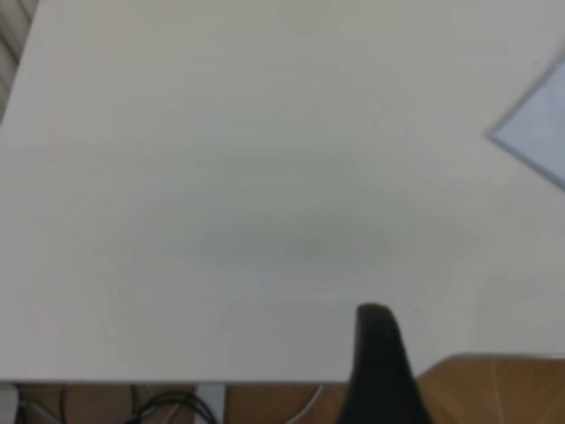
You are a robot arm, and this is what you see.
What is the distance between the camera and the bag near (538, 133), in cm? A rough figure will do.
55 centimeters
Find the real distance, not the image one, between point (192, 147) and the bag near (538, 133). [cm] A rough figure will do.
35 centimeters
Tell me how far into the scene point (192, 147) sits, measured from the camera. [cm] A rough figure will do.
55 centimeters
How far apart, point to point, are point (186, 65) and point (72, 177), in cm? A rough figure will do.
17 centimeters
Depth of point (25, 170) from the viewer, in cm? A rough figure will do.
54 centimeters
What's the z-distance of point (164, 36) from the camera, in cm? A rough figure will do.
61 centimeters
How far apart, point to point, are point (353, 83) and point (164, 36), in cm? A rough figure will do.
22 centimeters
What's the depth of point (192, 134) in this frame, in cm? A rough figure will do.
55 centimeters
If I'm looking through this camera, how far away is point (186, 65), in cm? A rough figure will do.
59 centimeters
